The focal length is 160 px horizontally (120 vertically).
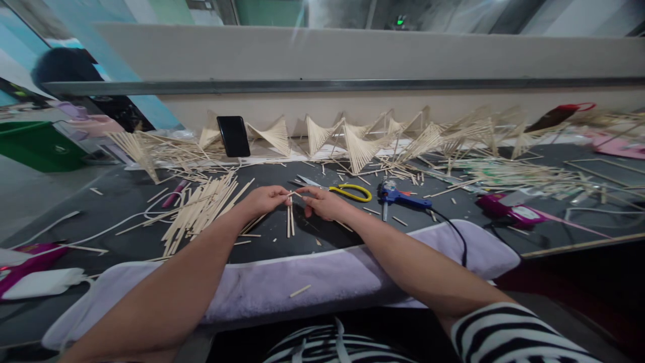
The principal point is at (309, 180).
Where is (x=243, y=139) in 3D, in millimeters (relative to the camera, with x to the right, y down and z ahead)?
(-211, -176, 509)

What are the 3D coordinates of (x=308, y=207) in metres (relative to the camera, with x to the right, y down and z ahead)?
(-0.003, 0.076, 0.347)

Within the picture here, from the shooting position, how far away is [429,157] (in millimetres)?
586

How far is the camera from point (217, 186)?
44.7 cm

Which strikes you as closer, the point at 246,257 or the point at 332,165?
the point at 246,257

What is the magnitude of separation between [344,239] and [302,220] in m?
0.10

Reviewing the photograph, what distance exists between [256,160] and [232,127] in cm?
15.0

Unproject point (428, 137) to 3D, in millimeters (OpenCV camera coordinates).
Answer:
(382, -185, 510)

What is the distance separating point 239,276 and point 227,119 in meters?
0.52

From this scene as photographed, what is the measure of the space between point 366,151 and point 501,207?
357 mm

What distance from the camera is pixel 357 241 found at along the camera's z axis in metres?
0.31

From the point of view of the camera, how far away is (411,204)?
394 mm

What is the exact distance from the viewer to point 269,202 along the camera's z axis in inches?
11.87

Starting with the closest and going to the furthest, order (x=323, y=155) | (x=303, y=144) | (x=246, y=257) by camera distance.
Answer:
(x=246, y=257), (x=323, y=155), (x=303, y=144)

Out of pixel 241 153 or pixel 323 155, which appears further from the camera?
pixel 323 155

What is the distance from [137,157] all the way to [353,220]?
1.938 feet

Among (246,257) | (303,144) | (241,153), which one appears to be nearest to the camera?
(246,257)

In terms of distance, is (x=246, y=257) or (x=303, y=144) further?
(x=303, y=144)

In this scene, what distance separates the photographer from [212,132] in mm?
546

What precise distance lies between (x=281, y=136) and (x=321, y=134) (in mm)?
140

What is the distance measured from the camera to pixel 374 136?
0.74 m

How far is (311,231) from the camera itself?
1.100 ft

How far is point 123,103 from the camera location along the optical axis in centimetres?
178.6
